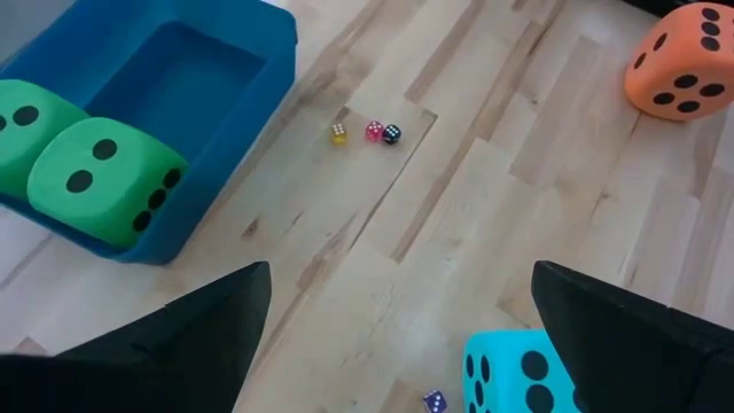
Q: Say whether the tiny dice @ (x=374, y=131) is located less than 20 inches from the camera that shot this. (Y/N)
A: Y
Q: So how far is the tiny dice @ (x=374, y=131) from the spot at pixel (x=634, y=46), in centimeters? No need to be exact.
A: 34
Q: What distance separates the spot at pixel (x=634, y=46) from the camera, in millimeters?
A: 433
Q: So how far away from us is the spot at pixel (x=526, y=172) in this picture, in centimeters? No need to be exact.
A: 37
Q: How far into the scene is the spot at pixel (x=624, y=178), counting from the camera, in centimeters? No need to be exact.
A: 37
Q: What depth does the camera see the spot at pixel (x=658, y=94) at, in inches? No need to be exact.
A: 15
